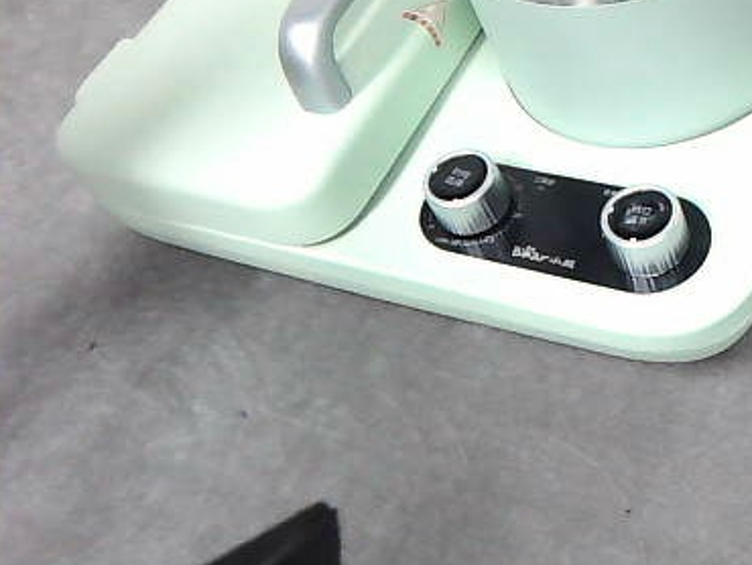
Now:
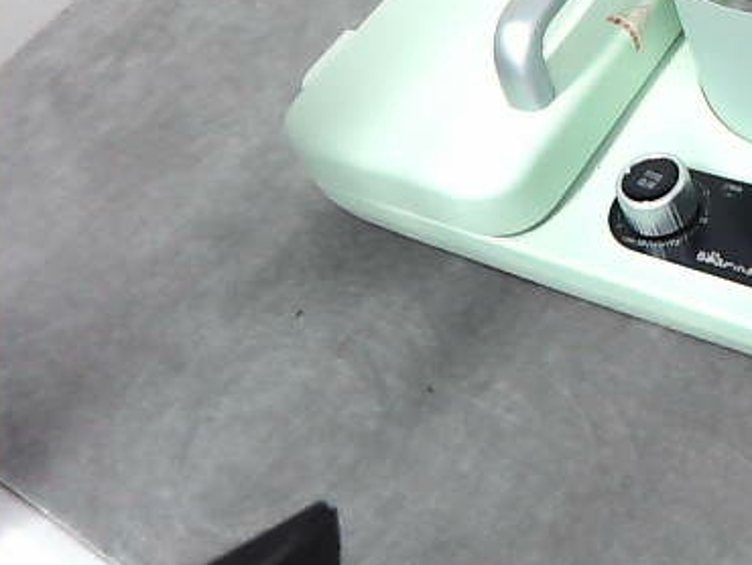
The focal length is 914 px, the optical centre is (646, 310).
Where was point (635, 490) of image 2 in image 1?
[469, 494]
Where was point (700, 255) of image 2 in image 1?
[515, 250]
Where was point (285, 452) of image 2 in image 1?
[86, 496]
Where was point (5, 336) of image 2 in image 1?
out of view
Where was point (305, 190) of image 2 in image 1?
[92, 212]
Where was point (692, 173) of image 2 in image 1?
[501, 168]
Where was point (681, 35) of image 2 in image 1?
[482, 29]
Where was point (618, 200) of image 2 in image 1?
[428, 200]
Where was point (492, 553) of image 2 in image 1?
out of view
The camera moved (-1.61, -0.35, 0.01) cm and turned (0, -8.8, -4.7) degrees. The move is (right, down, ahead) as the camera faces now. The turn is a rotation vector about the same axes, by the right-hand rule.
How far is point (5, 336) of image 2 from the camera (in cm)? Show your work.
Same point in image 1: out of view, so can't triangulate
Depth by eye: about 58.2 cm
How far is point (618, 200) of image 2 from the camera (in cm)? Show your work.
Same point in image 1: (428, 200)
Lens distortion: small
Without the rotation = (428, 200) rotated by (0, 8.8, 4.7) degrees = (581, 191)
Shift in x = 581 - 618 = -37 px
Pixels from centre = 581 - 646 = -65 px
Depth = (focal length * move right - pixels from centre * move ahead) / shift = (914 * (-1.61) - (-65) * 0.01) / (-37) = (-1471.54 - (-0.65)) / (-37) = -1470.89 / (-37) = 39.8 cm
